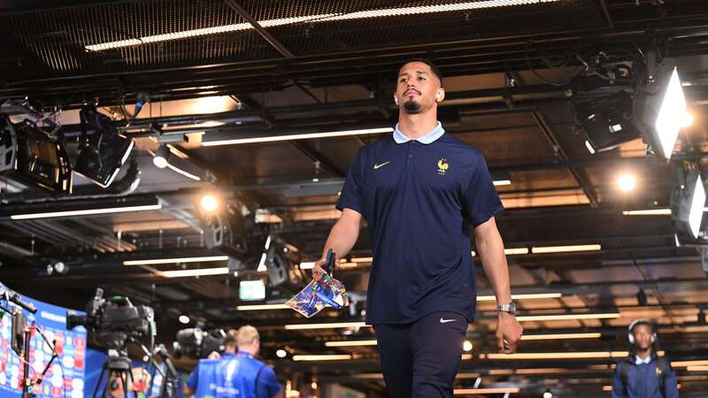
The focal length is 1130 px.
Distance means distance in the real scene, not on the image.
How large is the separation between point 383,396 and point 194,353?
20.0 meters

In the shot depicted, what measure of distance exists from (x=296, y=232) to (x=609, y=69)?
578 cm

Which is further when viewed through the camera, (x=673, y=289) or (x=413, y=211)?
(x=673, y=289)

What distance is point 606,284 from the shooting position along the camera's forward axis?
14.6 m

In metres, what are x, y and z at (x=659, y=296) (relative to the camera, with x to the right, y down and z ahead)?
(4.55, 1.46, 16.86)

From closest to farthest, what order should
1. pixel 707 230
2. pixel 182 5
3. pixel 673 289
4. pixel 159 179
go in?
pixel 182 5 < pixel 707 230 < pixel 159 179 < pixel 673 289

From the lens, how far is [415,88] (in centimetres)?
345

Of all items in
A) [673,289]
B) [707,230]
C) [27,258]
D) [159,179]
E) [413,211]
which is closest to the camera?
[413,211]

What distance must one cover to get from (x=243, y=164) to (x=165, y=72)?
332 centimetres

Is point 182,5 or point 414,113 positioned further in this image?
point 182,5

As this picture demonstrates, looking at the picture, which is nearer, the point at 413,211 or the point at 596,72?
the point at 413,211

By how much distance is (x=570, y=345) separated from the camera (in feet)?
69.6

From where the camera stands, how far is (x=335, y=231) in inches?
137

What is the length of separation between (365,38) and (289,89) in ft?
8.51

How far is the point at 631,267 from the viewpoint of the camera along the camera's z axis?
14.8 m

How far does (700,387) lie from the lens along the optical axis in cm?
2406

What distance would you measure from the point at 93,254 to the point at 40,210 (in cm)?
243

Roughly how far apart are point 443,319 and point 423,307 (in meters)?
0.08

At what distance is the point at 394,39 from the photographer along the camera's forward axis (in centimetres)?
634

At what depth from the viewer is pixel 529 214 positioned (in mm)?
11609

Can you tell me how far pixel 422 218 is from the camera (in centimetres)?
333

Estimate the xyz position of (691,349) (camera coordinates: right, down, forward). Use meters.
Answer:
(5.28, 2.36, 17.70)

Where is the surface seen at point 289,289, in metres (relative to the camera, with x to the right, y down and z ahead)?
(-0.74, 1.04, 12.98)
